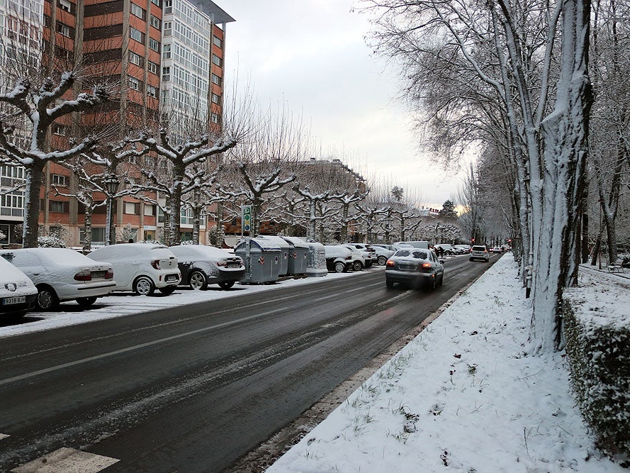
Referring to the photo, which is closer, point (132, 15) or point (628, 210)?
point (628, 210)

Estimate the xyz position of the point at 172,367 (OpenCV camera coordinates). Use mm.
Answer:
(-1888, 1738, 6044)

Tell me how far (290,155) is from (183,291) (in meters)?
18.1

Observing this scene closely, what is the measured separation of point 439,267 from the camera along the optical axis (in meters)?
19.3

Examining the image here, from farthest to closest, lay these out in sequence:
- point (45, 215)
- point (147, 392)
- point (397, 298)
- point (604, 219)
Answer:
1. point (45, 215)
2. point (604, 219)
3. point (397, 298)
4. point (147, 392)

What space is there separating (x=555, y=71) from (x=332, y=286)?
11.0 meters

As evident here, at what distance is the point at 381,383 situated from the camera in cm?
532

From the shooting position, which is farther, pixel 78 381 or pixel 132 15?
pixel 132 15

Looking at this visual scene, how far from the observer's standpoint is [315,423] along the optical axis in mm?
4336

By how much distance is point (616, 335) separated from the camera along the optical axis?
10.5 ft

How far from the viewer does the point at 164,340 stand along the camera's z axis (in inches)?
304

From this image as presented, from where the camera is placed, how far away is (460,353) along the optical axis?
6.82 m

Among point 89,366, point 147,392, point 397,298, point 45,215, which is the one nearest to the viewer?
point 147,392

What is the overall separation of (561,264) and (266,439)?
15.3 ft

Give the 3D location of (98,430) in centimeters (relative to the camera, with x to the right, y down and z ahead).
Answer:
(-188, 169, 397)

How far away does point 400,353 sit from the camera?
22.5 feet

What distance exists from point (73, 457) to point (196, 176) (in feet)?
80.9

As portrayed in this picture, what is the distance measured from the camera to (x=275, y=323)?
9.68m

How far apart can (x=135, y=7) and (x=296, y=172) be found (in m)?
34.3

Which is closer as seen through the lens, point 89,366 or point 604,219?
point 89,366

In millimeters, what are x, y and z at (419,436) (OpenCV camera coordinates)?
(875, 1680, 3845)

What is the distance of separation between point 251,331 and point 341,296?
271 inches

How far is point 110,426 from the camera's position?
4072 mm
